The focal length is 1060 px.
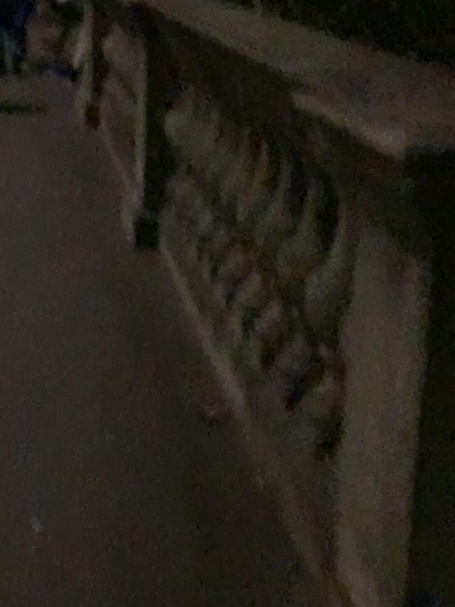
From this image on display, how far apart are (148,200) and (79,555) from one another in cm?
243

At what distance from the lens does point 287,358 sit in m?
2.66

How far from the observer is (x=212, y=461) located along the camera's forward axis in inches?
111

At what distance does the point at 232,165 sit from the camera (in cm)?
339

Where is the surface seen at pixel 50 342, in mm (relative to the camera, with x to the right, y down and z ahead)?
(-601, 134, 3567)

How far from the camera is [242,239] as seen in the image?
3.19 m

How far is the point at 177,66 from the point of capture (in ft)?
13.3

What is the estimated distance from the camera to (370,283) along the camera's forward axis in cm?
188

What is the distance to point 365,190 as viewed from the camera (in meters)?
1.54

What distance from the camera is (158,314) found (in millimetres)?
3865

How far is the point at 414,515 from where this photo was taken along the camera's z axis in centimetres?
154

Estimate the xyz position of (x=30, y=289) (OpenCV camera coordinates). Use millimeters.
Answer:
(-767, -57, 4085)

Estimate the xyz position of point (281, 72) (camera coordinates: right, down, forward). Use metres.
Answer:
(0.12, -0.49, 2.24)
